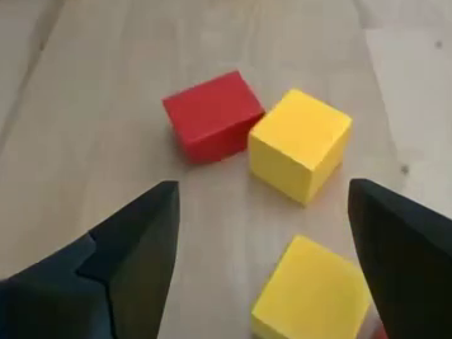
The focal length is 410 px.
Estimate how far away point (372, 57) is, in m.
0.220
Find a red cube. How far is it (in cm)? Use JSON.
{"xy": [212, 116], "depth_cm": 17.7}
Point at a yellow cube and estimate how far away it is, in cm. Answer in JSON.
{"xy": [297, 145], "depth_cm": 15.5}
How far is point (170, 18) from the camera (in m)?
0.253
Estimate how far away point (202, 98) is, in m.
0.183
